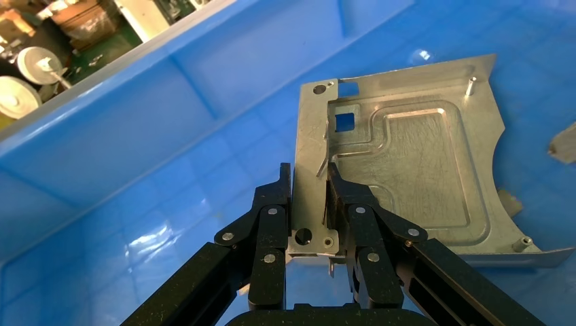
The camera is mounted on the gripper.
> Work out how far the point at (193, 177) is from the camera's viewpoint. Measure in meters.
0.27
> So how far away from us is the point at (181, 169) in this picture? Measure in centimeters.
28
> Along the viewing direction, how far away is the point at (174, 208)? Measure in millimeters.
256
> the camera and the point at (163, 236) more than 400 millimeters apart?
No.
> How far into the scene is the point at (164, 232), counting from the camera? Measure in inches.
10
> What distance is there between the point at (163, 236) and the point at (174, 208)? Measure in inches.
1
